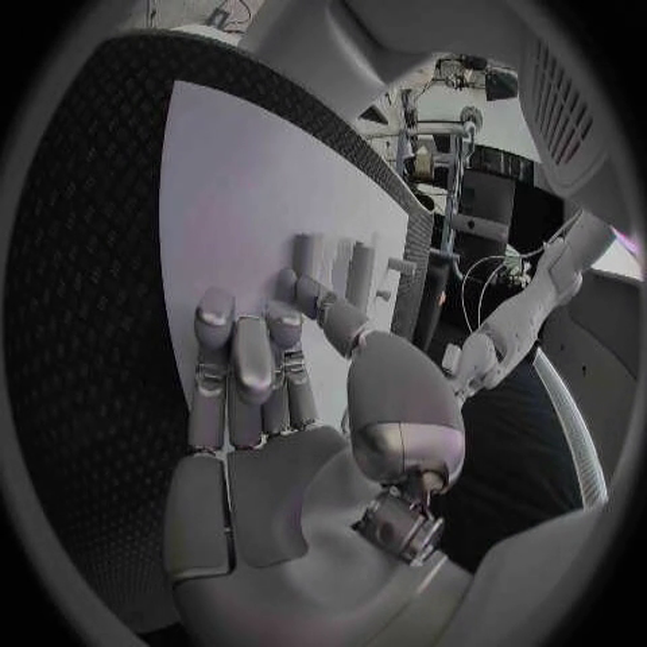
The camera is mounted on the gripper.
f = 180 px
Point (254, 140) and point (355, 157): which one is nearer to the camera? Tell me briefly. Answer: It looks like point (254, 140) is nearer.
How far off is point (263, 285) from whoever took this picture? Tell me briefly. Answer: Depth: 12.5 centimetres.
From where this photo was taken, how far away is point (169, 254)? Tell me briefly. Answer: Around 7.4 centimetres.
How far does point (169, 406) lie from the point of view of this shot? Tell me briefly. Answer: It's 9.4 centimetres away.
